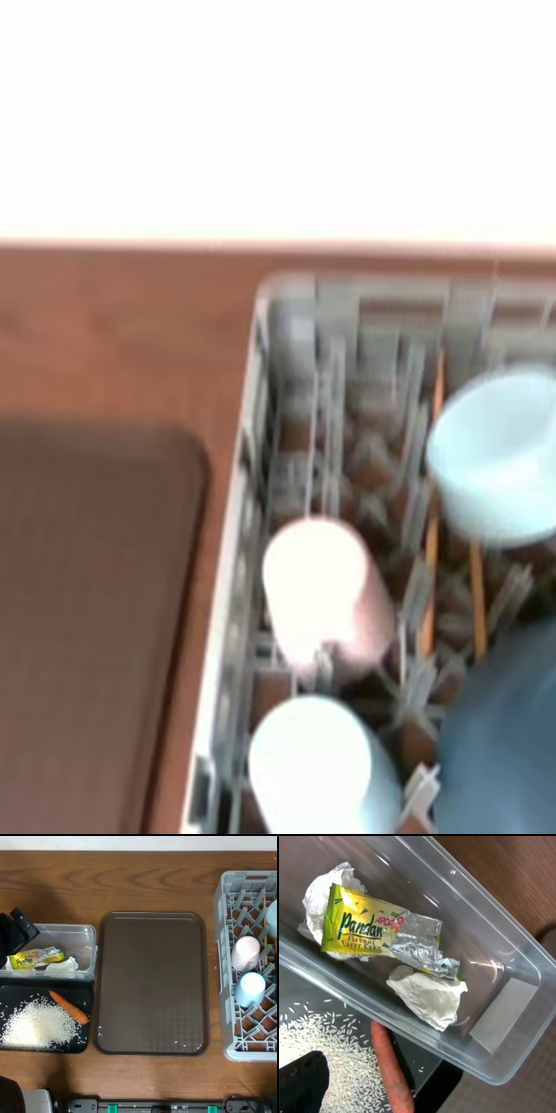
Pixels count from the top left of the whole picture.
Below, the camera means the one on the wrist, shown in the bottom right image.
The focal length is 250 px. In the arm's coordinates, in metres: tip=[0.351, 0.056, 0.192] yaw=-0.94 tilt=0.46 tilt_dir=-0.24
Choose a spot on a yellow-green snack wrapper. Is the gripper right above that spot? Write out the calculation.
Yellow-green snack wrapper: pixel (361, 925)
Spot straight below the gripper: (379, 977)
Gap right in the picture ~ -0.017 m
Gap up in the picture ~ 0.056 m
Picture right, in the arm's axes = (cos(yaw), sin(yaw)) = (cos(-0.94), sin(-0.94)) = (0.590, -0.808)
Picture up, in the arm's axes = (-sin(yaw), cos(yaw)) = (0.808, 0.590)
Move = gap right * picture right + gap up * picture up = -0.017 * (0.590, -0.808) + 0.056 * (0.808, 0.590) = (0.035, 0.047) m
New position = tip + move = (0.351, 0.056) + (0.035, 0.047) = (0.386, 0.103) m
Distance to move = sqrt(0.035**2 + 0.047**2) = 0.059 m
Lined up (within 0.02 m)? 0.059 >= 0.02, so no
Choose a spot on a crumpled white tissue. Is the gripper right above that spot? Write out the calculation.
Crumpled white tissue: pixel (426, 994)
Spot straight below the gripper: (379, 977)
Gap right in the picture ~ 0.044 m
Gap up in the picture ~ -0.014 m
Picture right, in the arm's axes = (cos(yaw), sin(yaw)) = (cos(-0.94), sin(-0.94)) = (0.590, -0.808)
Picture up, in the arm's axes = (-sin(yaw), cos(yaw)) = (0.808, 0.590)
Move = gap right * picture right + gap up * picture up = 0.044 * (0.590, -0.808) + (-0.014) * (0.808, 0.590) = (0.015, -0.044) m
New position = tip + move = (0.351, 0.056) + (0.015, -0.044) = (0.366, 0.012) m
Distance to move = sqrt(0.015**2 + (-0.044)**2) = 0.046 m
Lined up (within 0.02 m)? 0.046 >= 0.02, so no
